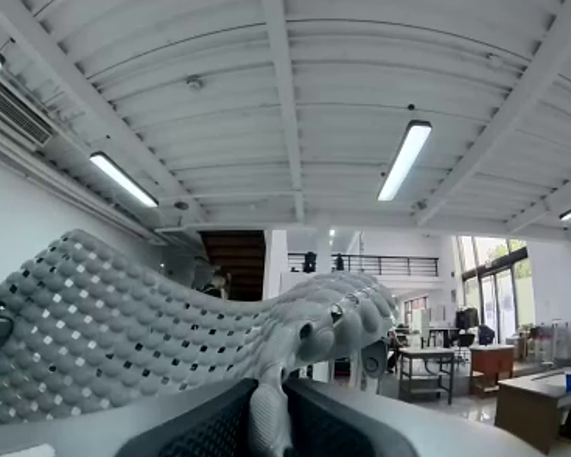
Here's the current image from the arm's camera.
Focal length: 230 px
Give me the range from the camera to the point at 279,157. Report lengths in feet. 8.3
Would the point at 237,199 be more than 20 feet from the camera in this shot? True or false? False.
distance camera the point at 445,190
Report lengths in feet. 8.4
